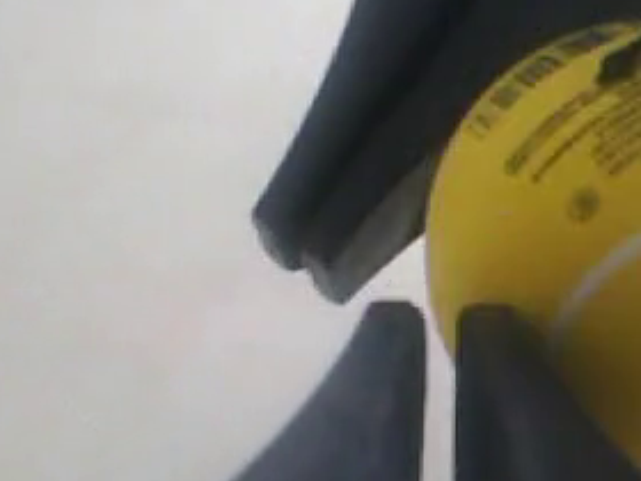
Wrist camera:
I'm wondering how far point 85,10 is from point 303,5.
(a) 69 mm
(b) 146 mm
(b)

How much distance separates the camera from point 513,337?
(a) 225 mm
(b) 107 mm
(b)

distance camera point 85,10
(a) 775 mm
(b) 3345 mm
(c) 6947 mm
(d) 1610 mm
(a)

Where along the depth axis is point 17,104, counting from the camera?
(a) 2137 mm
(b) 672 mm
(c) 1198 mm
(b)

Camera-to-point 56,218 range?
(a) 580 mm
(b) 327 mm
(a)

Which sits in front relative to the camera, point 303,5 or point 120,163?
(a) point 120,163
(b) point 303,5
(a)

Under 400 mm from the camera, point 468,44?
(a) No
(b) Yes
(b)

I'd like to know the distance between point 120,163 and point 513,337.
(a) 798 mm
(b) 532 mm
(b)

